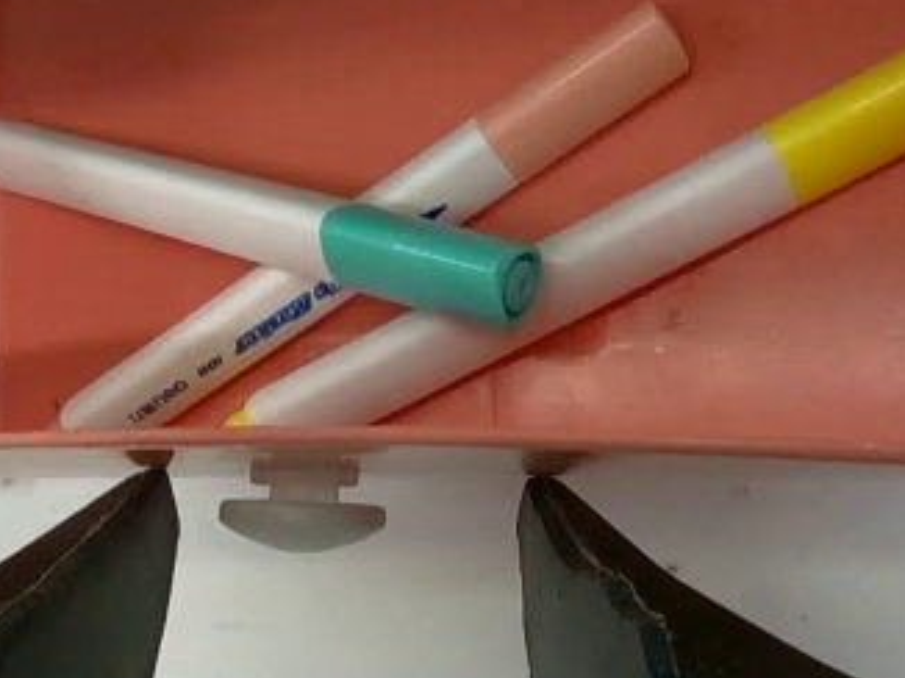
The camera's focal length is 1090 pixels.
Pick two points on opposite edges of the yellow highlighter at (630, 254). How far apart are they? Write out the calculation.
Actual size ~ 1.3 cm
Opposite edges: (607, 208), (646, 285)
Size in pixels = sqrt((646 - 607)**2 + (285 - 208)**2) = 86 px
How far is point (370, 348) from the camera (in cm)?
16.9
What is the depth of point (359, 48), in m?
0.186
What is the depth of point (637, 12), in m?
0.163
